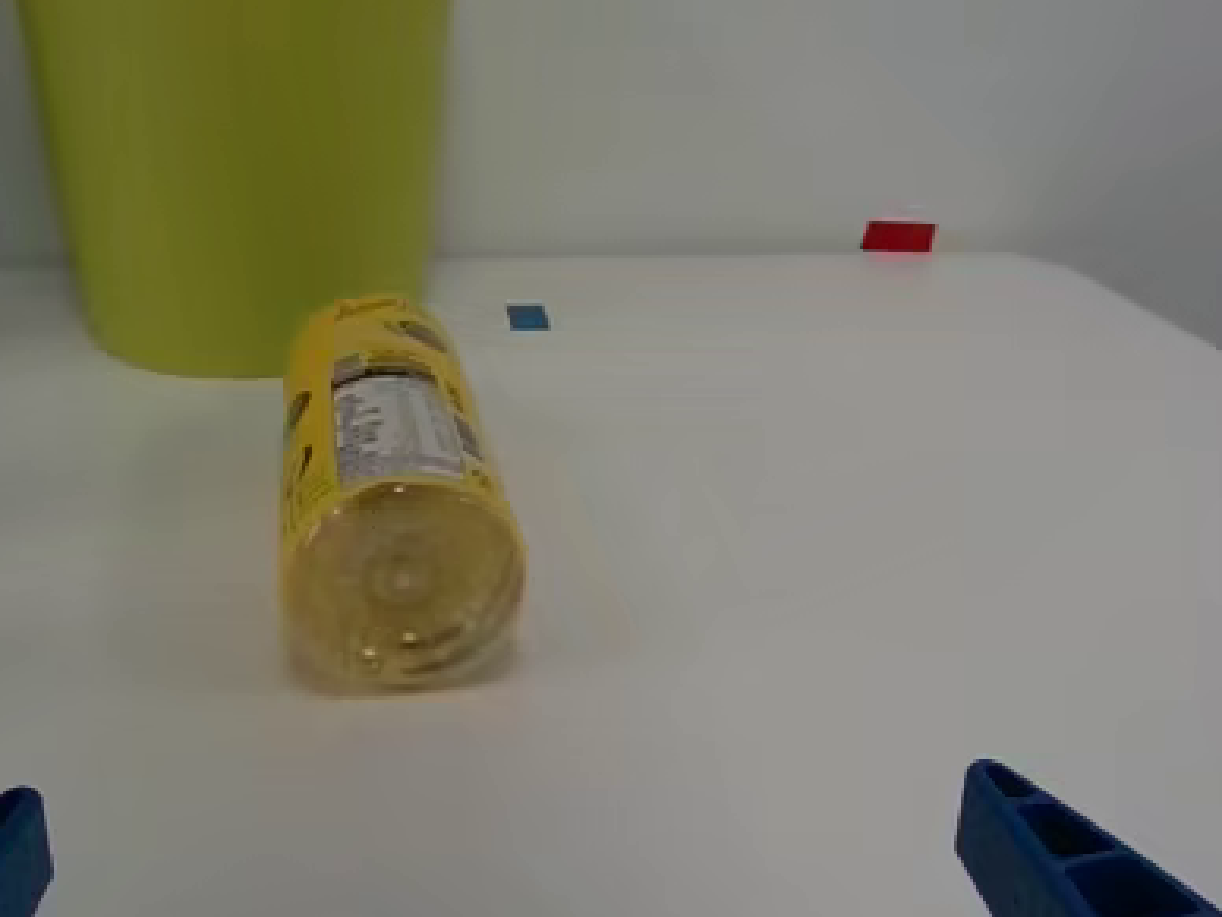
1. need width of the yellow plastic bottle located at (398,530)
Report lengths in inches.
2 inches
